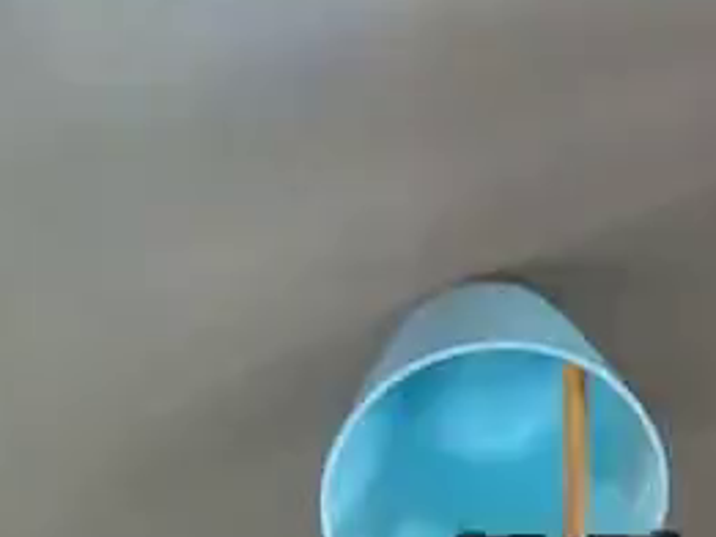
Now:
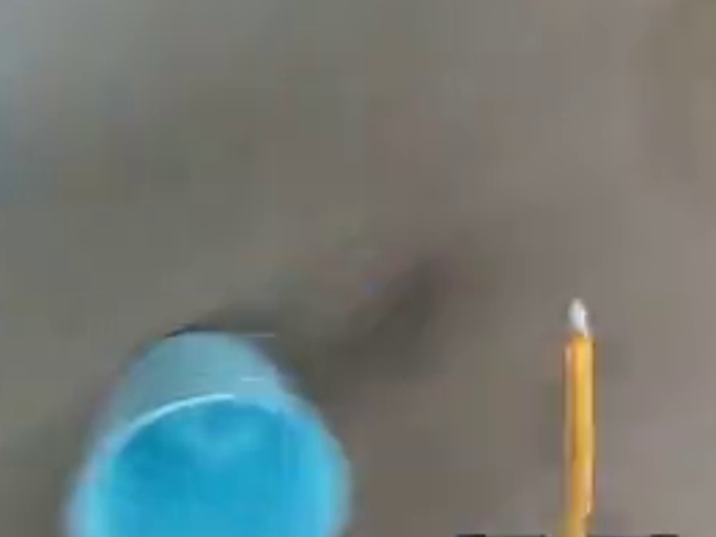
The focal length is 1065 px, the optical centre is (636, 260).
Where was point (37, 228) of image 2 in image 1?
[358, 111]
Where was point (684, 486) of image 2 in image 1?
out of view
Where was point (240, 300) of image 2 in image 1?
[567, 254]
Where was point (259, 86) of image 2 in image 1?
out of view
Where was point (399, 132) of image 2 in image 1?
out of view
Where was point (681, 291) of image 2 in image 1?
out of view
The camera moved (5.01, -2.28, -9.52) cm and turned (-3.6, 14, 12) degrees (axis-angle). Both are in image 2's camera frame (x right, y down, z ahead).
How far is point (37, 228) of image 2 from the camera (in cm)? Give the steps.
In image 1: (358, 111)
Lens distortion: small
Without the rotation = (358, 111) rotated by (3.6, -14, -12) degrees = (15, 121)
Shift in y = 121 - 228 = -107 px
Pixels from centre = 121 - 260 = -139 px
Depth = (focal length * move down - pixels from centre * move ahead) / shift = (1065 * (-2.28) - (-139) * (-9.52)) / (-107) = (-2428.2 - 1323.28) / (-107) = -3751.48 / (-107) = 35.1 cm
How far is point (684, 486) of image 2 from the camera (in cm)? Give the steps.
In image 1: out of view, so can't triangulate
Estimated depth ~ 49.9 cm
